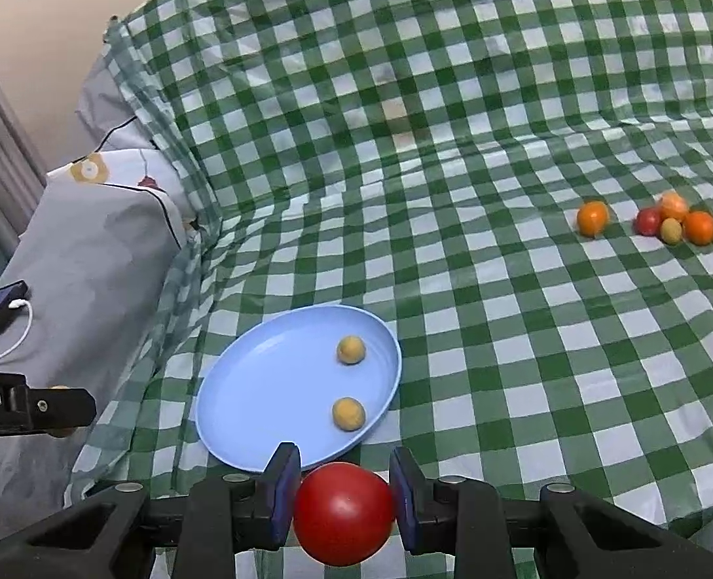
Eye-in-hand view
Query: Give the depth of point (42, 564) relative to the camera. I need it in inches. Round it. Digits only.
Result: 2
Query: Do you think point (346, 373) or point (377, 54) is closer to the camera?
Result: point (346, 373)
Query: Of point (322, 21) and point (391, 364), is the latter farther from the camera?
Result: Nope
